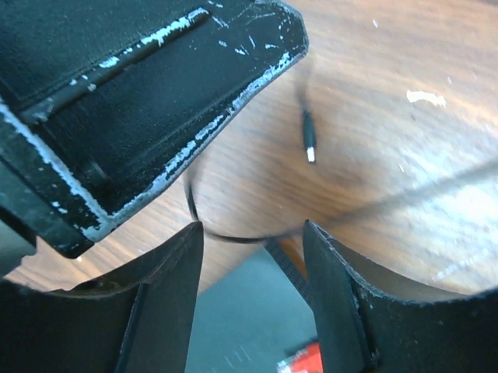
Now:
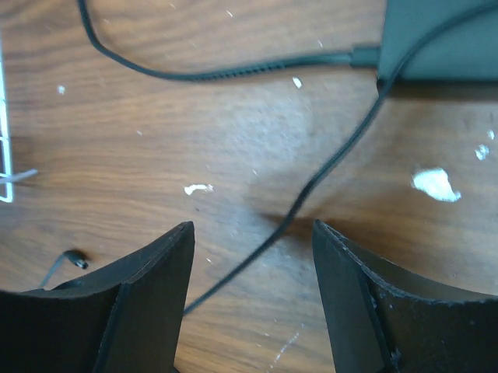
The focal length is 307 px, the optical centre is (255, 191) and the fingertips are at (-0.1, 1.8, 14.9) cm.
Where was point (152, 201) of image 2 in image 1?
[359, 95]
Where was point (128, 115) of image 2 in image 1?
[369, 3]
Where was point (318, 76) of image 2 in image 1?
out of view
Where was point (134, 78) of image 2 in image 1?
out of view
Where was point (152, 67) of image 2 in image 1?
out of view
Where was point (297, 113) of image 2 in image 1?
out of view
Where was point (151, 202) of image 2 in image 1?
[356, 95]
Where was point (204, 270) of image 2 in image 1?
[391, 178]
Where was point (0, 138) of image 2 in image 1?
out of view
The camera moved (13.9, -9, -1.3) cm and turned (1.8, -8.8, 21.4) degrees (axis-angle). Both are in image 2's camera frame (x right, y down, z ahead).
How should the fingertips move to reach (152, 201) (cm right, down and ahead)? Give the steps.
Match in image 1: (359, 95)
Lens distortion: small
With the camera's turn undone = (359, 95) rotated by (-1.8, 8.8, -21.4) degrees = (368, 59)
Parallax in x = 368 - 152 = 216 px
Pixels from centre = 368 - 255 = 113 px
Depth = (focal length × move right - pixels from centre × move ahead) / parallax = (307 × 13.9 - 113 × (-1.3)) / 216 = (4267.3 - (-146.9)) / 216 = 4414.2 / 216 = 20.4 cm
Right of the camera = (x - centre x) × depth / focal length = (152 - 255) × 20.4 / 307 = -6.8 cm
Down from the camera = (y - centre y) × depth / focal length = (201 - 191) × 20.4 / 307 = 0.7 cm
Offset = (right, down, depth) - fingertips = (-6.8, 0.7, 20.4) - (-0.1, 1.8, 14.9) = (-6.7, -1.1, 5.5) cm
Between the fingers? no
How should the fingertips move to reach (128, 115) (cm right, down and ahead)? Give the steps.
Match in image 1: (369, 3)
Lens distortion: small
With the camera's turn undone = (369, 3) rotated by (-1.8, 8.8, -21.4) degrees = (342, -32)
Parallax in x = 342 - 128 = 214 px
Pixels from centre = 342 - 255 = 87 px
Depth = (focal length × move right - pixels from centre × move ahead) / parallax = (307 × 13.9 - 87 × (-1.3)) / 214 = (4267.3 - (-113.1)) / 214 = 4380.4 / 214 = 20.5 cm
Right of the camera = (x - centre x) × depth / focal length = (128 - 255) × 20.5 / 307 = -8.5 cm
Down from the camera = (y - centre y) × depth / focal length = (115 - 191) × 20.5 / 307 = -5.1 cm
Offset = (right, down, depth) - fingertips = (-8.5, -5.1, 20.5) - (-0.1, 1.8, 14.9) = (-8.4, -6.9, 5.6) cm
Between the fingers? no
